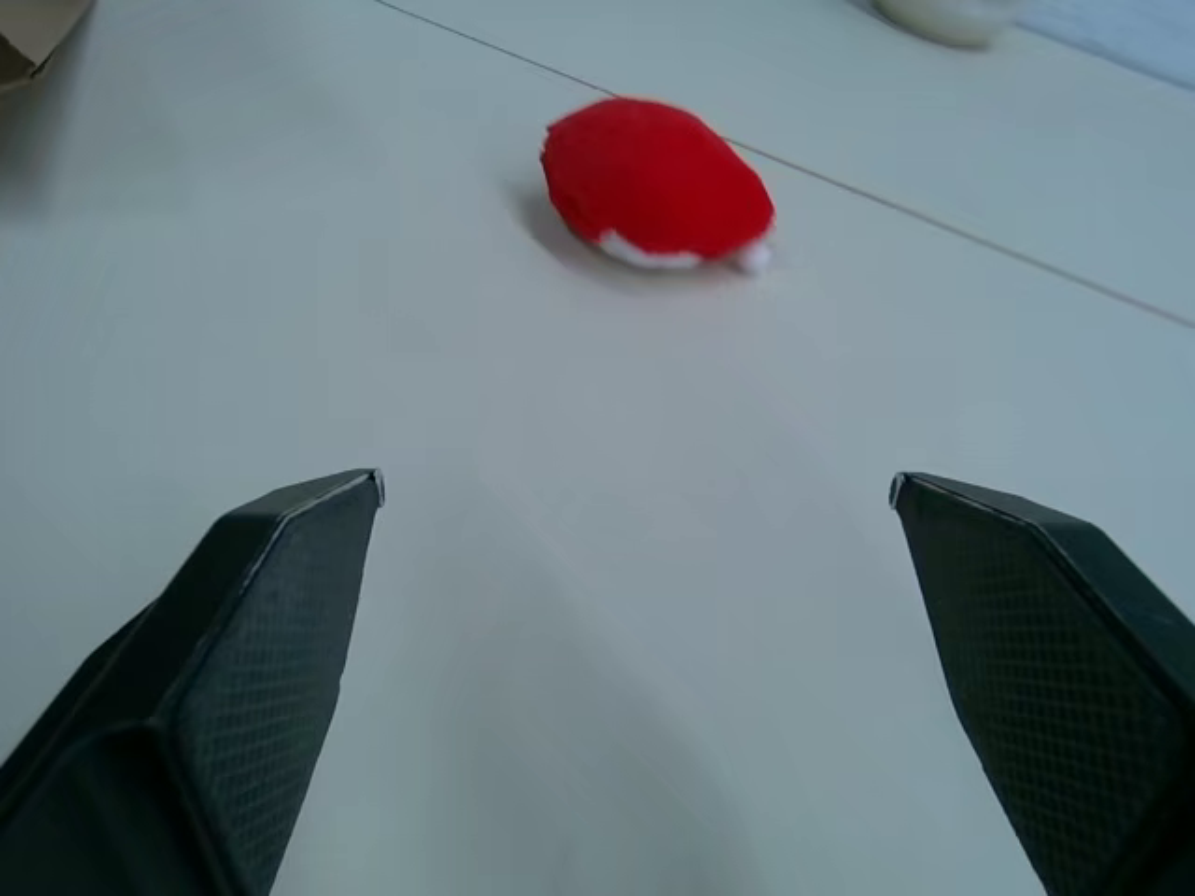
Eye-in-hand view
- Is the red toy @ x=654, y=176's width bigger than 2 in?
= Yes.
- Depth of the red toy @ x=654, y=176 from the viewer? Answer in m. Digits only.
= 0.216
